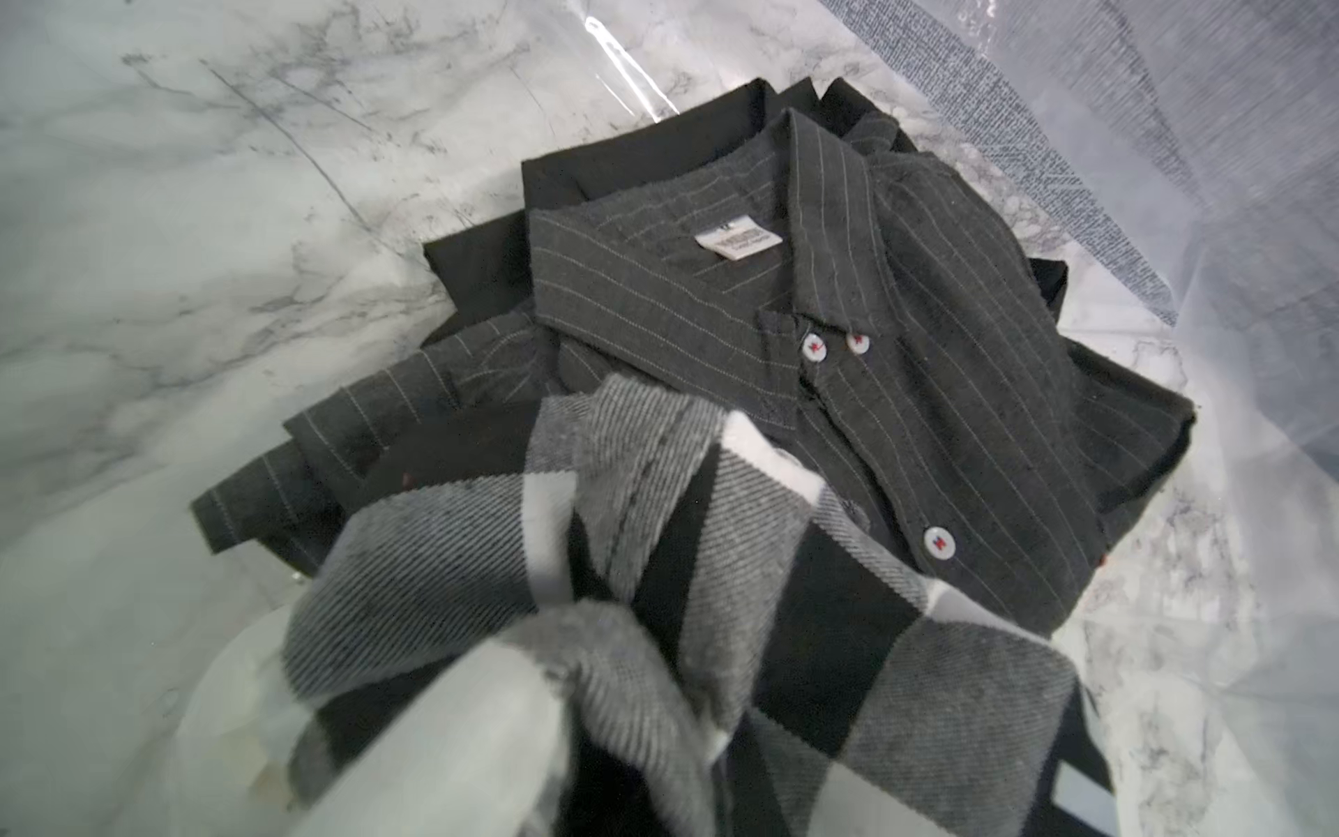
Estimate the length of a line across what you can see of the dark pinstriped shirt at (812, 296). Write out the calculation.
True size ≈ 26.3 cm
Edge pixels: (616, 194), (1160, 479)
Apparent size = √((1160 - 616)² + (479 - 194)²) = 614 px
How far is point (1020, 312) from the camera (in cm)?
19.9
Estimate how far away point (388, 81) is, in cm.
21.5
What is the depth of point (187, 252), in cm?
16.5
